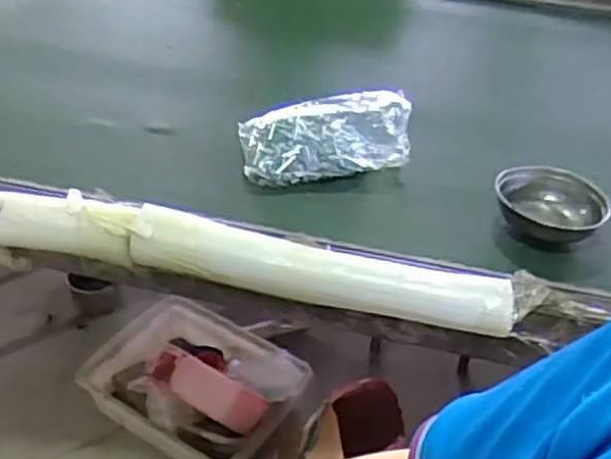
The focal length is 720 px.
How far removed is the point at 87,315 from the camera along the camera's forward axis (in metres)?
2.154

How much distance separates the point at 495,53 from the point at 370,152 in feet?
1.798

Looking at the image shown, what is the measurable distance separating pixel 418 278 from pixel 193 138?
52.2cm

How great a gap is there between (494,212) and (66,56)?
82.6cm

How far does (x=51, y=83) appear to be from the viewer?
4.135 ft

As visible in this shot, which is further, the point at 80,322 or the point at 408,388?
the point at 80,322

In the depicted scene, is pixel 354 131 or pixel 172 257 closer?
pixel 172 257

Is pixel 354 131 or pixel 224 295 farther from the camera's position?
pixel 354 131

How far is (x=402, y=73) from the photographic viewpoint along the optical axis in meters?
1.516

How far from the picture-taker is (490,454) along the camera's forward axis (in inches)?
13.12

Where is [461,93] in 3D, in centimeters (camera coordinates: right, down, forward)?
(30.9, -27.0, 142.5)

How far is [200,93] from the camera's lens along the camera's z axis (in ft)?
4.580

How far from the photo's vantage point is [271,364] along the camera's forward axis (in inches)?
72.18

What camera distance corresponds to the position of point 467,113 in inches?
54.68

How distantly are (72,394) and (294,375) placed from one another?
2.112 feet

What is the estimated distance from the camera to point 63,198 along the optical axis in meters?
0.987

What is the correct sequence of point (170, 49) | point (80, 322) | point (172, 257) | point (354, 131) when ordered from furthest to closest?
point (80, 322)
point (170, 49)
point (354, 131)
point (172, 257)

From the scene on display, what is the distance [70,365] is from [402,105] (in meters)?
1.351

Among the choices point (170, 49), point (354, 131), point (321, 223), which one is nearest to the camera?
point (321, 223)

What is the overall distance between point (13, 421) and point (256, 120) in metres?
1.140

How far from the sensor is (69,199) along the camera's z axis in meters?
0.958

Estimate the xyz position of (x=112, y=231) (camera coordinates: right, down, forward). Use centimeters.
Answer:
(-25.7, 0.2, 94.9)

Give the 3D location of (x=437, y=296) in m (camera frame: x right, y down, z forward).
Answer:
(0.163, 0.083, 0.889)
